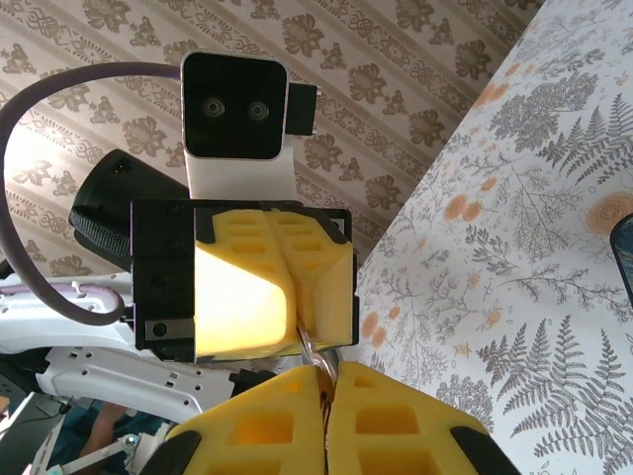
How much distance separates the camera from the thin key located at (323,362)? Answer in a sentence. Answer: I'd say 90 mm.
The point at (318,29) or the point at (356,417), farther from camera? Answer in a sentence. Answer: The point at (318,29) lies farther out.
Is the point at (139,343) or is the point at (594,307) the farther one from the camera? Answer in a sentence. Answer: The point at (594,307) is the more distant one.
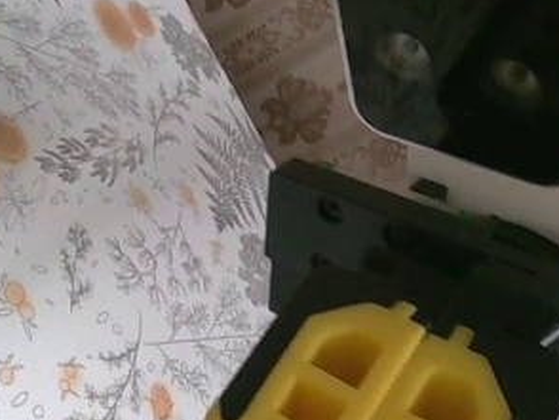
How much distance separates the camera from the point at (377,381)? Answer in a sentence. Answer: I'd say 126 mm.
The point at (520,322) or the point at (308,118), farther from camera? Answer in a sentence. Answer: The point at (308,118) lies farther out.
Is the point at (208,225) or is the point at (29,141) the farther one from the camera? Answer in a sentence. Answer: The point at (208,225) is the more distant one.
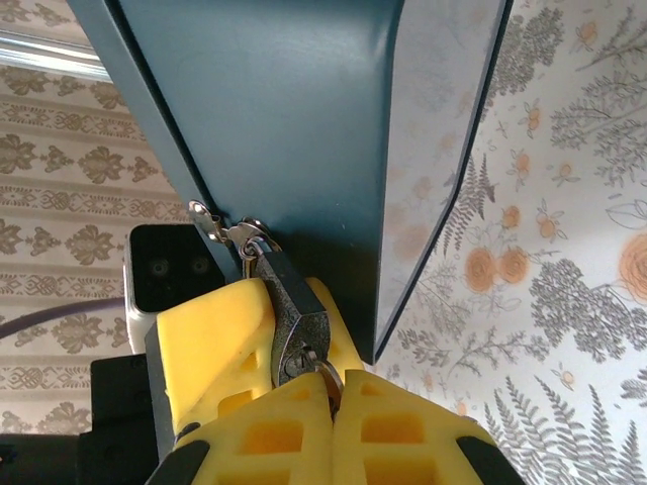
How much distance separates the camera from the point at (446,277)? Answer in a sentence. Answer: I'd say 402 mm.
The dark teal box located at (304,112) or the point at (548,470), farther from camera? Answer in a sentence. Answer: The point at (548,470) lies farther out.
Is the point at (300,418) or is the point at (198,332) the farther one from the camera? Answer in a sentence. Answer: The point at (198,332) is the more distant one.
